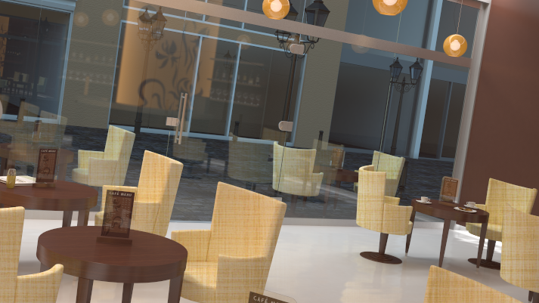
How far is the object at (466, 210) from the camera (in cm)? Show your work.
Opposite edges: (454, 207), (476, 211)
True span: about 26.0 cm
Span in the image = sqrt((476 - 454)^2 + (211 - 207)^2) = 22 px
Focal length: about 670 px
Depth = focal length * true span / span in the image = 670 * 26.0 / 22 = 791.8 cm
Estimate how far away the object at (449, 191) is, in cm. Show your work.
Opposite edges: (448, 176), (448, 202)
True span: about 30.6 cm
Span in the image = 202 - 176 = 26 px
Depth = focal length * true span / span in the image = 670 * 30.6 / 26 = 788.5 cm
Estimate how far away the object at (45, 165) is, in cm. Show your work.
Opposite edges: (48, 148), (43, 187)
True span: about 32.4 cm
Span in the image = sqrt((48 - 43)^2 + (187 - 148)^2) = 39 px
Depth = focal length * true span / span in the image = 670 * 32.4 / 39 = 556.6 cm
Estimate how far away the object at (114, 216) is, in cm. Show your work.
Opposite edges: (118, 187), (115, 242)
True span: about 32.9 cm
Span in the image = sqrt((118 - 115)^2 + (242 - 187)^2) = 55 px
Depth = focal length * true span / span in the image = 670 * 32.9 / 55 = 400.8 cm
